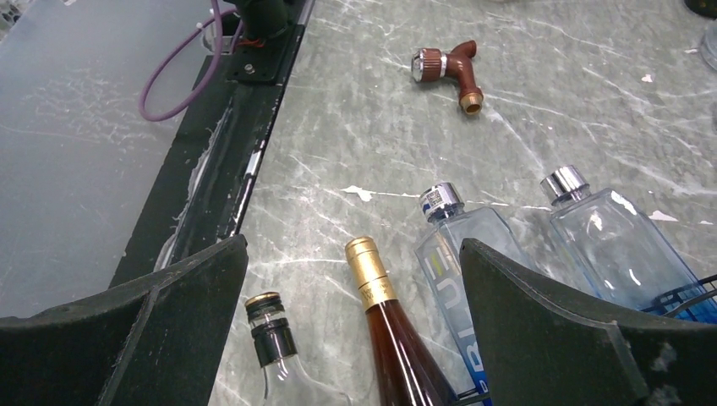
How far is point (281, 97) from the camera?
0.473 m

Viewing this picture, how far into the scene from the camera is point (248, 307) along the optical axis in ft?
0.941

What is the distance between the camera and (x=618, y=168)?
37.7cm

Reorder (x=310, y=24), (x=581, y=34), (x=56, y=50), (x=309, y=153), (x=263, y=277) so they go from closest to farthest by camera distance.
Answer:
(x=263, y=277)
(x=309, y=153)
(x=581, y=34)
(x=310, y=24)
(x=56, y=50)

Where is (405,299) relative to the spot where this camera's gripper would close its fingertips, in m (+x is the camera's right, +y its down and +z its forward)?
(0.043, 0.073, 0.194)

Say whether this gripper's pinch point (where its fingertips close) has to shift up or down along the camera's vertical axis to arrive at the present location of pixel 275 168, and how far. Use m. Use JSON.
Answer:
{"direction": "up", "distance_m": 0.056}

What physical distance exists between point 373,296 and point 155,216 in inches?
10.65

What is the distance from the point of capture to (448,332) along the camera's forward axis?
1.070 ft

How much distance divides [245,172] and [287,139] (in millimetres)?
63

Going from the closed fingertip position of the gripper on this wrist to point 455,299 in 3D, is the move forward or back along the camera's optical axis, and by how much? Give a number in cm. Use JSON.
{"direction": "forward", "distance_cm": 12.4}

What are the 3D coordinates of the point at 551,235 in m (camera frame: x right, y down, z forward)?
(0.181, 0.033, 0.354)

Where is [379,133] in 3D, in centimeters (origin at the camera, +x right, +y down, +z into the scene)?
(1.6, -8.0, 43.0)

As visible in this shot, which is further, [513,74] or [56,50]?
[56,50]

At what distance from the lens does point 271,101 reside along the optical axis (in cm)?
46.8

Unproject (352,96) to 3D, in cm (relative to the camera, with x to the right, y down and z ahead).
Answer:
(-1.6, -13.2, 45.9)

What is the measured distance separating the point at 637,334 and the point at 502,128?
393 millimetres

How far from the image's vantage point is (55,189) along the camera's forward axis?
17.43 inches

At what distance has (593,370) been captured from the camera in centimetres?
6.2

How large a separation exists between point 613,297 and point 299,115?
36.9 cm

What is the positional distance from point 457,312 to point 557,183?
0.141 metres

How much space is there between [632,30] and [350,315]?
1.608 ft

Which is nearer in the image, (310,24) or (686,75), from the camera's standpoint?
(686,75)

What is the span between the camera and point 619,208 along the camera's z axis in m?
0.275

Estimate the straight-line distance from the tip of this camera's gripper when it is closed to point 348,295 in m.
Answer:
0.213

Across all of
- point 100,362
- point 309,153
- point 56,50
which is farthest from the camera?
point 56,50

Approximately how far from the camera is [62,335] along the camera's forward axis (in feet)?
0.197

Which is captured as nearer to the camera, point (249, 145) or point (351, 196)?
point (351, 196)
